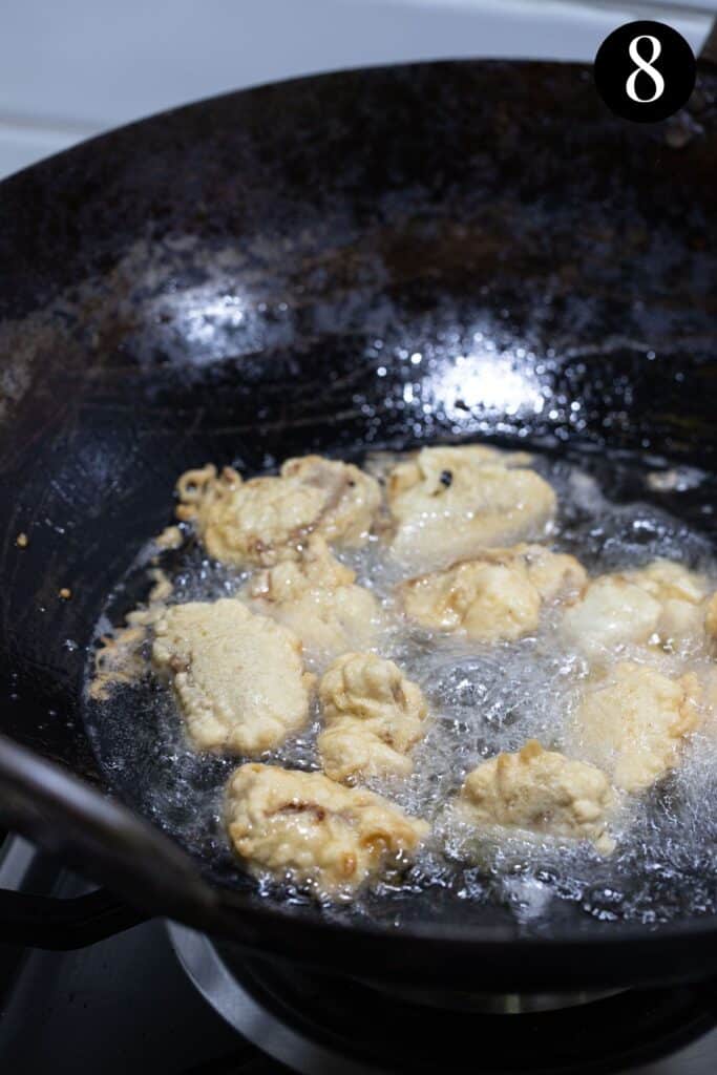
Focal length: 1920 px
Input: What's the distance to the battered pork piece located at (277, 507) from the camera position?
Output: ~59.1 centimeters
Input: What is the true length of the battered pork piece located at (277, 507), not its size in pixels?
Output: ~6.2 centimeters
